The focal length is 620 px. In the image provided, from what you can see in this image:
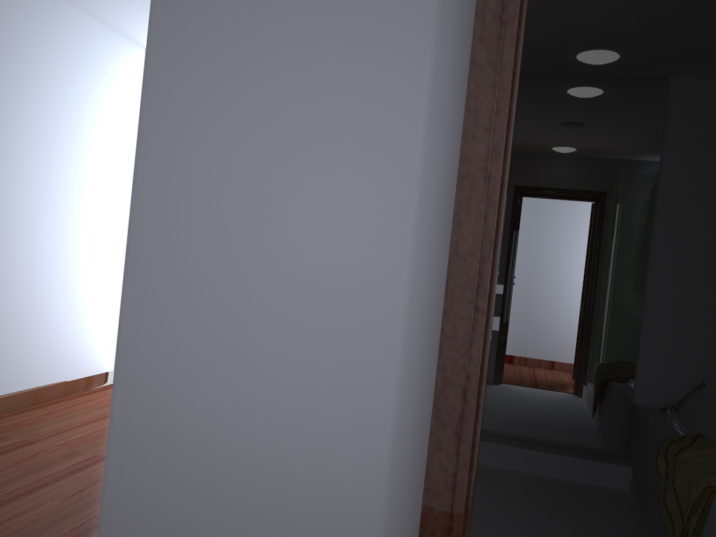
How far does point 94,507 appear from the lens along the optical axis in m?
2.51

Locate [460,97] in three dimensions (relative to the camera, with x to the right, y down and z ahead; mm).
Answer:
(201, -336, 1220)

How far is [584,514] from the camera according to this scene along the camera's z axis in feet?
9.81

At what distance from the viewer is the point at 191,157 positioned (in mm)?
1366

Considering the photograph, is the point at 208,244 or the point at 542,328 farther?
the point at 542,328

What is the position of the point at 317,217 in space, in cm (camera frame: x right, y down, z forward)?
(-8, -11, 129)

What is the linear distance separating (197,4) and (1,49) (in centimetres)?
257

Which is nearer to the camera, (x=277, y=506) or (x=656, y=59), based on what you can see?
(x=277, y=506)

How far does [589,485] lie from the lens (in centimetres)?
343

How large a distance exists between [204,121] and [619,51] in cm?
263

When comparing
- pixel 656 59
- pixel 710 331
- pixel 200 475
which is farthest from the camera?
pixel 710 331

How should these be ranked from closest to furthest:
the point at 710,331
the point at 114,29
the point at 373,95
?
the point at 373,95
the point at 710,331
the point at 114,29

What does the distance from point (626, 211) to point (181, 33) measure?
2.95m

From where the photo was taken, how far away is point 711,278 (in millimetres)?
3489

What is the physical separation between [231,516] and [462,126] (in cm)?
95

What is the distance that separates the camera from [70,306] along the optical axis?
4051 mm

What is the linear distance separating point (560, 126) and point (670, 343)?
4.60ft

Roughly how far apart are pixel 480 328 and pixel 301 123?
562 mm

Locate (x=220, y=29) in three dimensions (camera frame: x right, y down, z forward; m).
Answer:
(-0.30, -0.52, 1.35)

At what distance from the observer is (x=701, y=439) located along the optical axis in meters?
2.62

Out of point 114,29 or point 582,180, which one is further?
point 114,29

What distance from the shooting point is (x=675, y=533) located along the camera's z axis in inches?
91.7

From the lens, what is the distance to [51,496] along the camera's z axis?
8.40 ft
